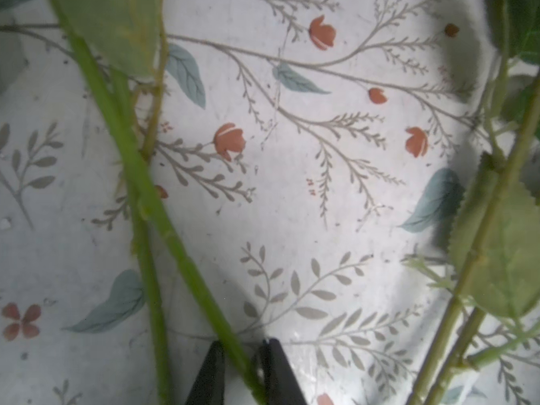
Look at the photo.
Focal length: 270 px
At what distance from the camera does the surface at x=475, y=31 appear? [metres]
0.124 metres.
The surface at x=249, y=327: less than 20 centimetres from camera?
Yes.
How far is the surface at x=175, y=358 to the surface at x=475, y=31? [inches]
6.8 inches.
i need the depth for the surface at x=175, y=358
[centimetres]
9.2 centimetres.
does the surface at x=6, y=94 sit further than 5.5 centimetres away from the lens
Yes.
